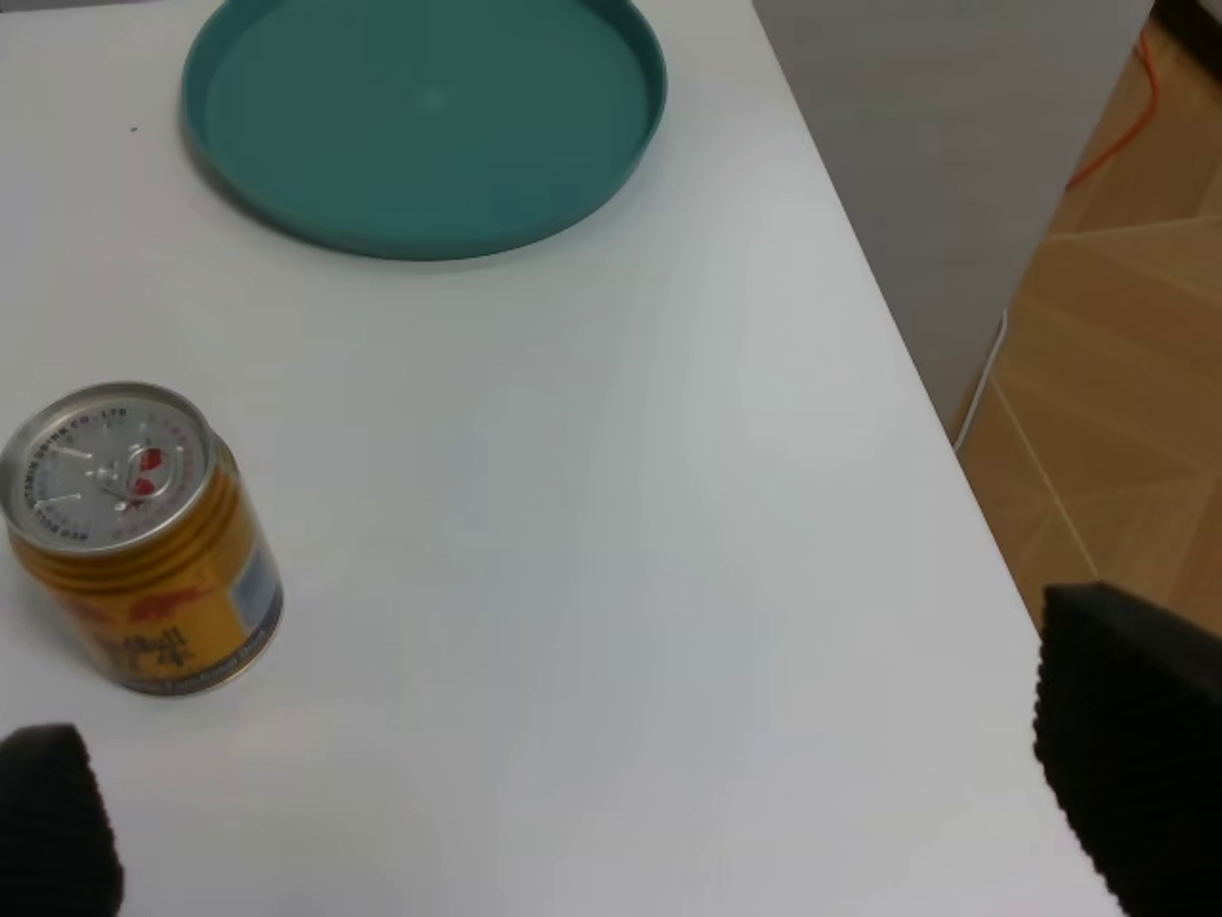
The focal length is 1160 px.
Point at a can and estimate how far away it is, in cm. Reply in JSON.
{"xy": [144, 545], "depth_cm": 31.3}
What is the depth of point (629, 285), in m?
0.494
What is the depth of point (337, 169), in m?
0.521
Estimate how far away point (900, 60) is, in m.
0.727
